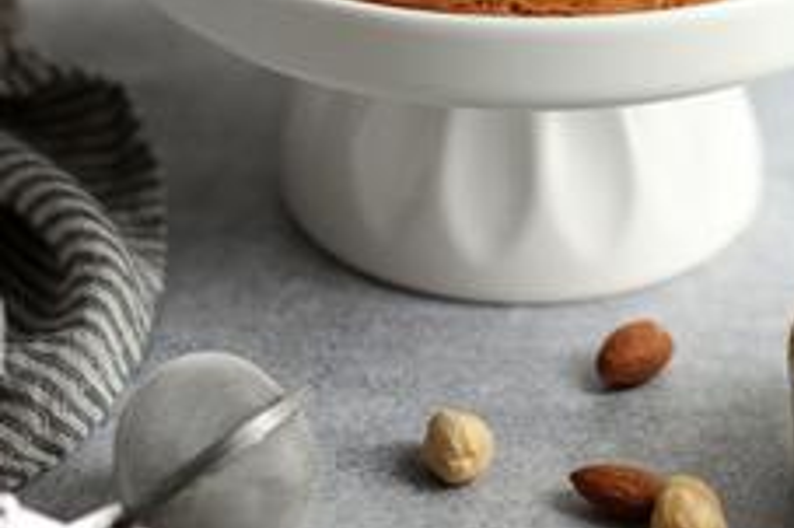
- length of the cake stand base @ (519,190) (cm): 11
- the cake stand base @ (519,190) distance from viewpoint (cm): 78
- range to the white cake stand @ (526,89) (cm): 73
